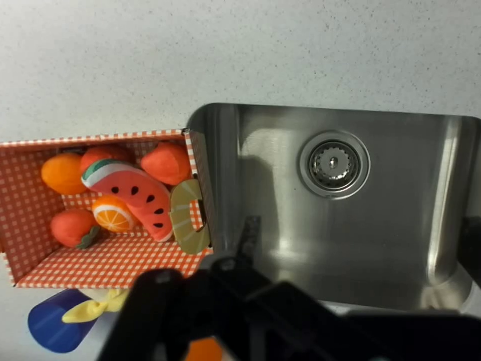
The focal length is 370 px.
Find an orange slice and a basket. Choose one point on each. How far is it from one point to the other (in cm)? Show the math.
Orange slice: pixel (115, 218), depth: about 46.7 cm
Basket: pixel (19, 203), depth: about 46.0 cm
Gap in the image plane: about 11.8 cm
Depth gap = 46.7 - 46.0 = 0.7 cm
Straight-line distance = sqrt(gap in the image plane^2 + depth gap^2) = sqrt(11.8^2 + 0.7^2) = 11.8 cm
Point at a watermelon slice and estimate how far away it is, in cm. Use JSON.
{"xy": [111, 177], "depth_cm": 40.4}
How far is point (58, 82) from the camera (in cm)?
48.1
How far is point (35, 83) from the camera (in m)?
0.485
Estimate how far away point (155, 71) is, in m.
0.458
